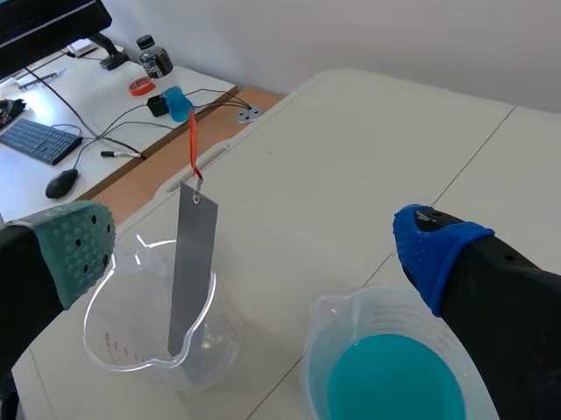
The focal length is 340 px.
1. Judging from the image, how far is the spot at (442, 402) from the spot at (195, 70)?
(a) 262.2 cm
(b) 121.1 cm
(b)
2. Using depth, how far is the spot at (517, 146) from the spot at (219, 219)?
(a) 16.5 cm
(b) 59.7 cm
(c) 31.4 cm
(c)
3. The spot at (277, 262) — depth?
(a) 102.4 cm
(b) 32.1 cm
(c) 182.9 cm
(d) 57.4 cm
(b)
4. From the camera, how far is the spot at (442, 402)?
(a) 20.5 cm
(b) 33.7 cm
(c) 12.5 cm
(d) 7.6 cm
(a)
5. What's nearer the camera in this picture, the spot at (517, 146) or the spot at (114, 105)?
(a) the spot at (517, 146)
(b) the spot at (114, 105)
(a)
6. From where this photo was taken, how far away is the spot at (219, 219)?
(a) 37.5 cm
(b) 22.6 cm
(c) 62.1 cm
(a)
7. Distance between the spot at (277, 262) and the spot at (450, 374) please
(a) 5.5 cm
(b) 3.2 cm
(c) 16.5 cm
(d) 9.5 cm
(c)
